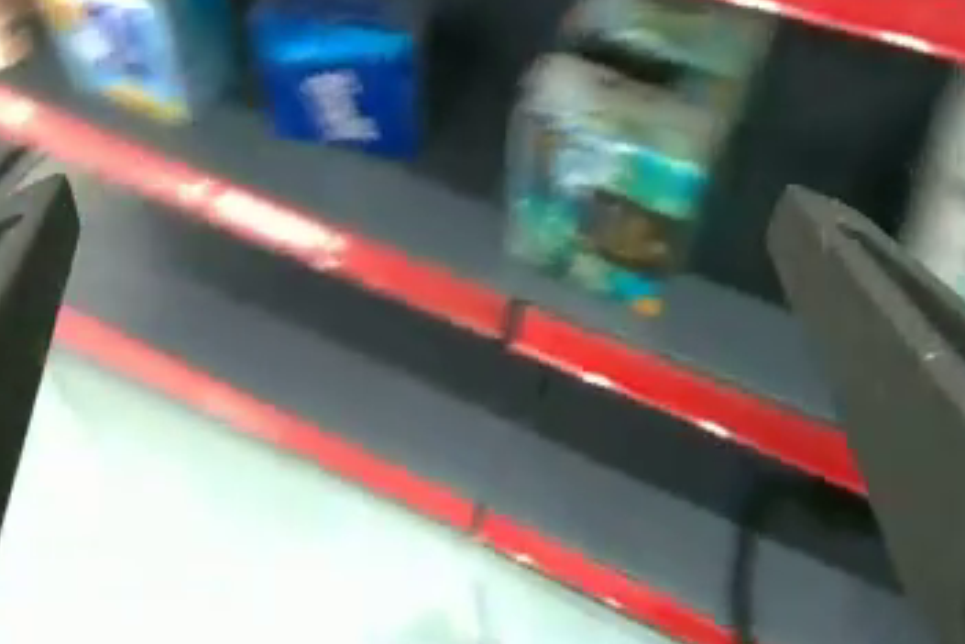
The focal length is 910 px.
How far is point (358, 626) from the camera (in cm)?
109.9
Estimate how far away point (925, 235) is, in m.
0.684
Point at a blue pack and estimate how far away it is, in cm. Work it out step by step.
Position in the image: (336, 48)
Opposite edges: (254, 58), (420, 82)
Size in the image = √((420 − 254)² + (82 − 58)²) = 168 px
True size ≈ 15.6 cm
Depth = focal length × true size / size in the image = 910 × 15.6 / 168 = 84.5 cm
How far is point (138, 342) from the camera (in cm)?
118.2
